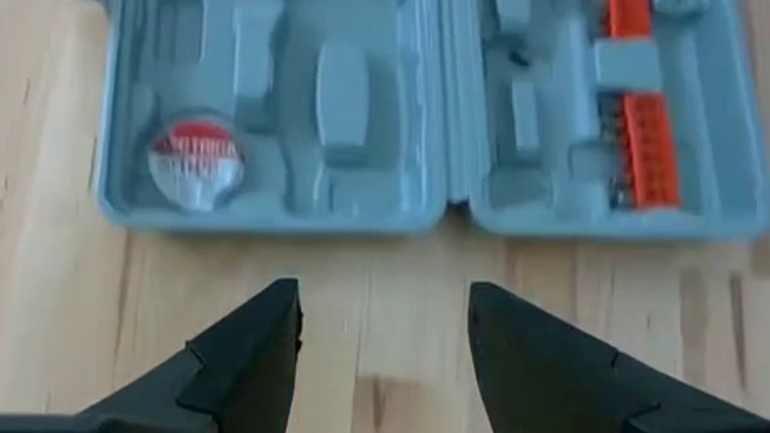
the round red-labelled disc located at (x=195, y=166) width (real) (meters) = 0.034
